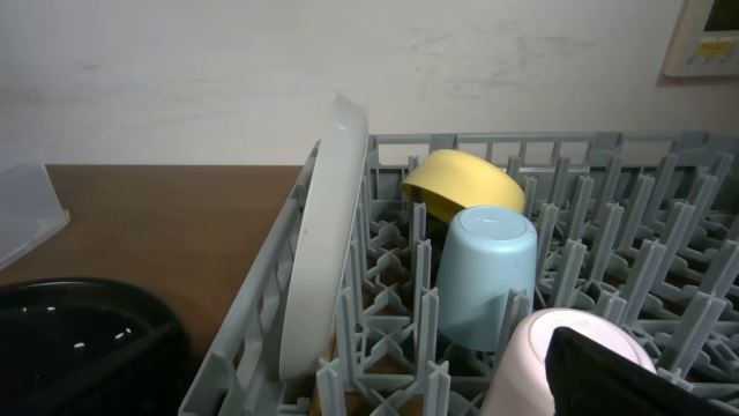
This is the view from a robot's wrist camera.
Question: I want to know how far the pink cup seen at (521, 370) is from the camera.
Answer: 170 millimetres

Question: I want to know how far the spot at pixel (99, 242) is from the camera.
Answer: 475 millimetres

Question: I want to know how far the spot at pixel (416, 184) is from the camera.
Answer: 335 millimetres

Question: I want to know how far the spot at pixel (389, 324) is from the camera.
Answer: 316 millimetres

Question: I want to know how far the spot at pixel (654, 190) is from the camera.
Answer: 442 millimetres

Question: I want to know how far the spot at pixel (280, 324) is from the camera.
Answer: 268 millimetres

